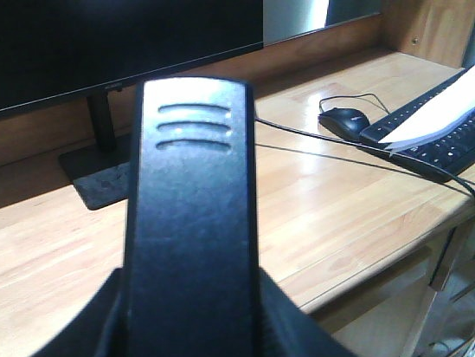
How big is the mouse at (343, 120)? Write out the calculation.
Physical span ≈ 5.6 cm
Edge pixels: (335, 133), (351, 108)
Span in the image = sqrt((351 - 335)^2 + (133 - 108)^2) = 30 px
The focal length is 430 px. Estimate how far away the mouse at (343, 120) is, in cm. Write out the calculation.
Distance = focal length * physical span / span in the image = 430 * 5.6 / 30 = 80.3 cm
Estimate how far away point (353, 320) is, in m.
0.567
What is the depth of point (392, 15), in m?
1.066
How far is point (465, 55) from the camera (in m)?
0.960
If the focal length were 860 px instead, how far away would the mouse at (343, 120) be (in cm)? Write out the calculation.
Distance = focal length * physical span / span in the image = 860 * 5.6 / 30 = 160.5 cm
